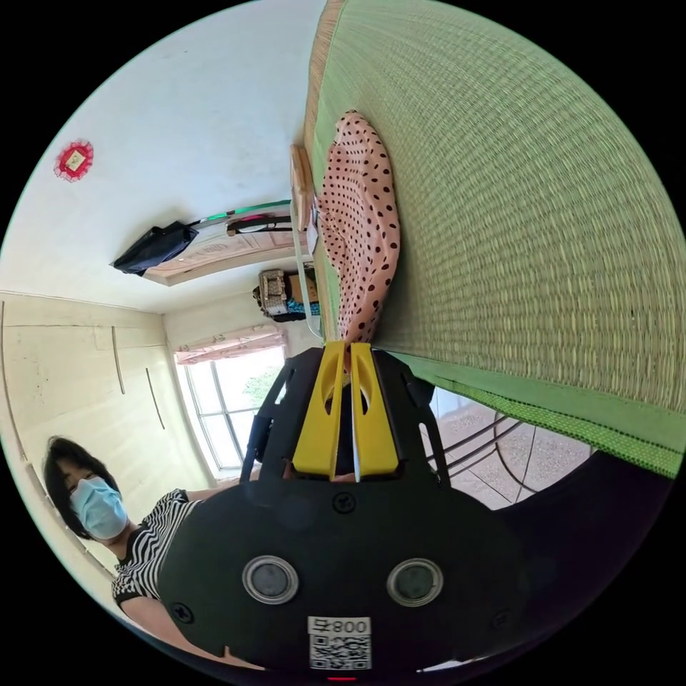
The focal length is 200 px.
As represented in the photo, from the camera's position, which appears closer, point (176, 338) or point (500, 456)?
point (500, 456)

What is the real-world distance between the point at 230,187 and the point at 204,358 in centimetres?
282.2

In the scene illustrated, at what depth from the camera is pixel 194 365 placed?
2983 mm

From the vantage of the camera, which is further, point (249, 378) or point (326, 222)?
point (249, 378)

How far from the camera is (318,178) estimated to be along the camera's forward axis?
22.35 inches

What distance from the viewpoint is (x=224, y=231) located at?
4.268 feet

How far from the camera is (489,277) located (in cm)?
10.5

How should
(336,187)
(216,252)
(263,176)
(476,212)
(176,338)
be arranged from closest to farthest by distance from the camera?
1. (476,212)
2. (336,187)
3. (263,176)
4. (216,252)
5. (176,338)

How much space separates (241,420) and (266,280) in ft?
8.27

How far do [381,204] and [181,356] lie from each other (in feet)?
12.88

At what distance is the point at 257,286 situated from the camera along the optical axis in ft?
8.34

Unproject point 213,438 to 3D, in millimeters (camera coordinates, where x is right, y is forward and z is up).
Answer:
(-2603, 3213, -1750)

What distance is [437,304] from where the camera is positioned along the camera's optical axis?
165 millimetres

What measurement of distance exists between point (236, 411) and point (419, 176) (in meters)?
3.89

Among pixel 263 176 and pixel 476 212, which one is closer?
pixel 476 212

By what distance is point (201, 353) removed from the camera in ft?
9.34

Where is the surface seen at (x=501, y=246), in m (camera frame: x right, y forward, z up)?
(0.094, 0.089, 0.062)

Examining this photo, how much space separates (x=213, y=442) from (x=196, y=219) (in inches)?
152.85

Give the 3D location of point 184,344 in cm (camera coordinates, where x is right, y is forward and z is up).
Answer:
(-281.1, 282.0, 8.0)

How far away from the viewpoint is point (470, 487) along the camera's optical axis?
86.7cm

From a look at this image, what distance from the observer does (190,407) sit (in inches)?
118.72

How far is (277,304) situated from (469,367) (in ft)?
8.21

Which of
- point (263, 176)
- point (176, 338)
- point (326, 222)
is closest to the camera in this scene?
point (326, 222)
